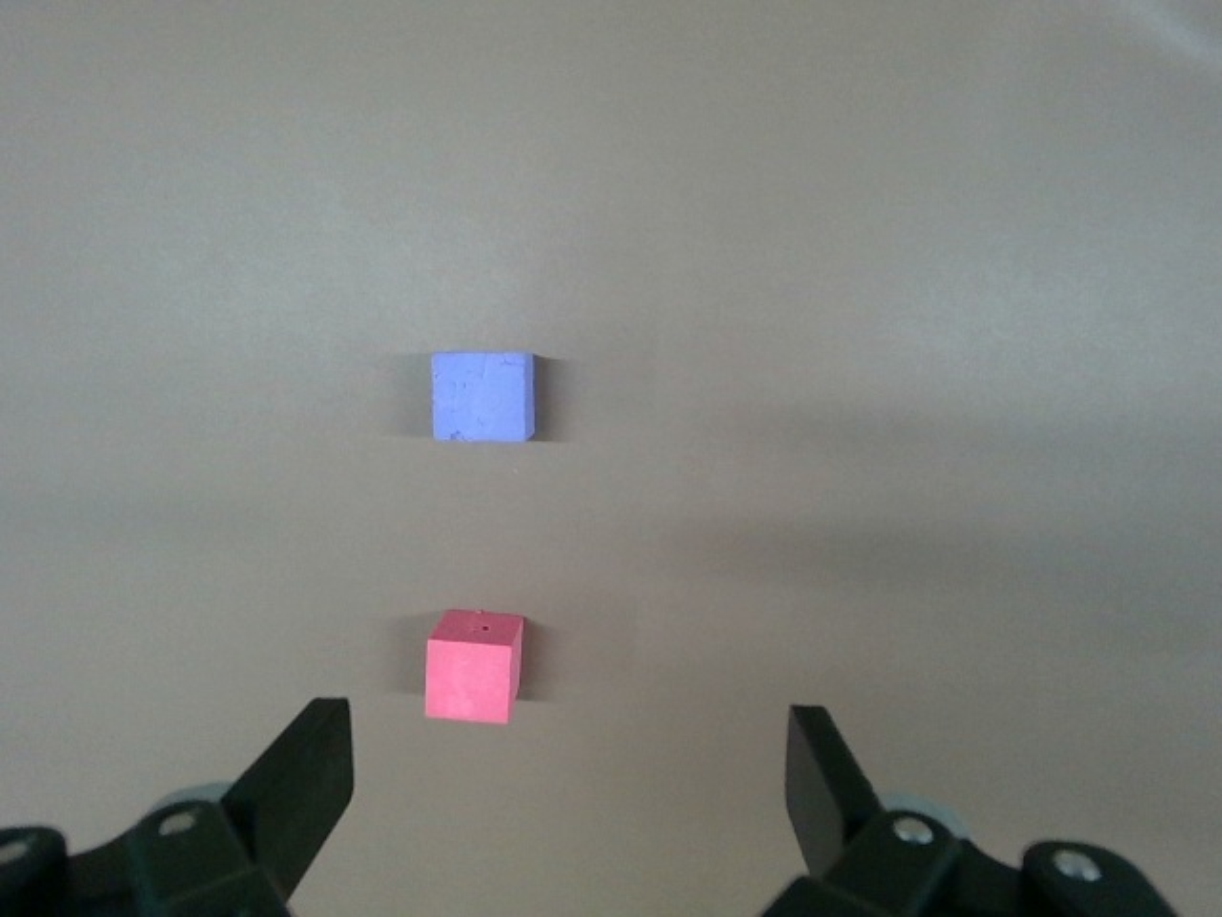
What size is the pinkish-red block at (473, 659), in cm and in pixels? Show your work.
Physical span ~ 7.7 cm
Endpoints: (468, 719), (478, 612)
Span in the image = sqrt((478 - 468)**2 + (719 - 612)**2) = 107 px
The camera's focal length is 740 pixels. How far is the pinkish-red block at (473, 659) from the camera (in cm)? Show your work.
Depth = focal length * physical span / span in the image = 740 * 7.7 / 107 = 53.3 cm
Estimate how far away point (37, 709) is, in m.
0.590
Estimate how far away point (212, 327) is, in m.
0.543
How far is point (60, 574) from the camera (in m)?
0.573
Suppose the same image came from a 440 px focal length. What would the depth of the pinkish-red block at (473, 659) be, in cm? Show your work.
Depth = focal length * physical span / span in the image = 440 * 7.7 / 107 = 31.7 cm
